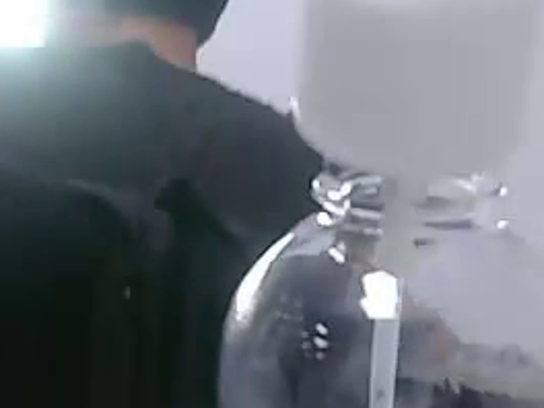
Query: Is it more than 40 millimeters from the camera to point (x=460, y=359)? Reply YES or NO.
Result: YES
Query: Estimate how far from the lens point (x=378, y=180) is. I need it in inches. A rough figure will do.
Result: Roughly 4 inches.
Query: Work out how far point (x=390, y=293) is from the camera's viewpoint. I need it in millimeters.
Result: Point (x=390, y=293) sits about 95 millimeters away.
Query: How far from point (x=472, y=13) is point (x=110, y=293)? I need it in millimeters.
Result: Close to 554 millimeters.
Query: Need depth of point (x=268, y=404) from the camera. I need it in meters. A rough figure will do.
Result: The depth is 0.10 meters.
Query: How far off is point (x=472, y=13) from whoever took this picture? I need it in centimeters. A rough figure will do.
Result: I'd say 9 centimeters.
